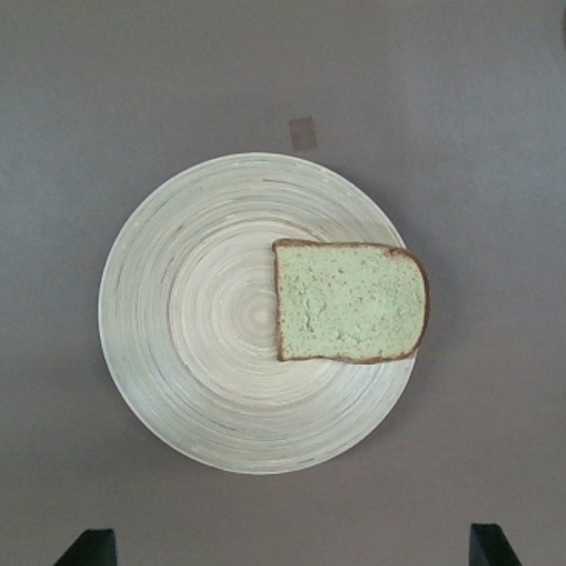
For the jaws to point directly at the bread at x=351, y=297, the camera frame direction is up.
In the pointing direction, the distance still to close between the jaws and the bread at x=351, y=297 is 39 centimetres.
To be level with the plate at x=186, y=286, the gripper must still advance 42 centimetres.
For the fingers to line up with the plate at x=186, y=286, the hand should shift 13 centimetres left.
To grasp the bread at x=351, y=297, the jaws have to slide right.
For the arm to point straight at the plate at x=186, y=286, its up/down shift in the gripper's own frame is 5 centimetres up.
